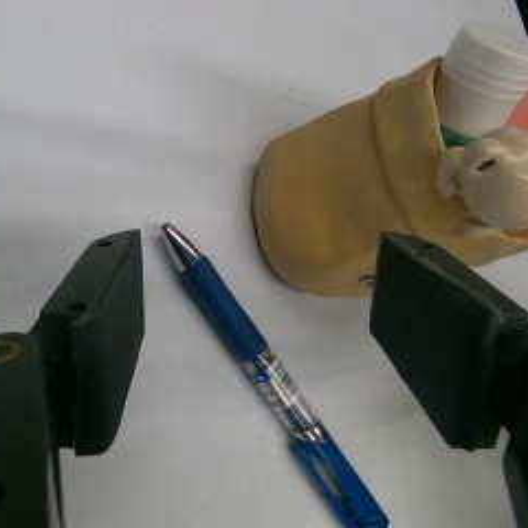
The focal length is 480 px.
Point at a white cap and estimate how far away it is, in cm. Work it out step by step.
Location: (493, 60)
Opposite edges: (460, 133), (512, 29)
Span in pixels = √((512 − 460)² + (133 − 29)²) = 116 px
True span ≈ 3.2 cm
Distance = focal length × true span / span in pixels = 480 × 3.2 / 116 = 13.2 cm
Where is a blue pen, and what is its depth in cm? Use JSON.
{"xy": [315, 449], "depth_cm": 17.0}
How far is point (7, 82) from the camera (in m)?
0.145
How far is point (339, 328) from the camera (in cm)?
20.6
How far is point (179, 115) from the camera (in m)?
0.182
